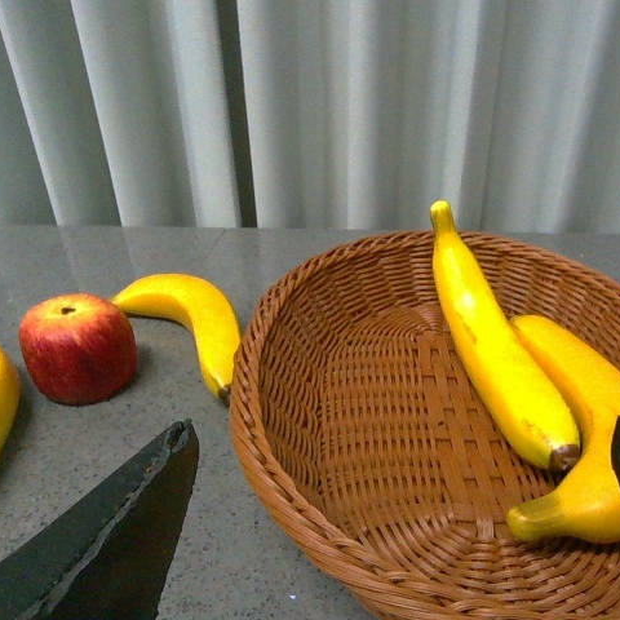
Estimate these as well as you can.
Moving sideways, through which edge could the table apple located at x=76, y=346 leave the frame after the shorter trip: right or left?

left

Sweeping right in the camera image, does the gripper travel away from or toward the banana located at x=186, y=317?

away from

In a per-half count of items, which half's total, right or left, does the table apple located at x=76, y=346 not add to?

right

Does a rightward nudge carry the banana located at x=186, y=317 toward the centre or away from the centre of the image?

toward the centre

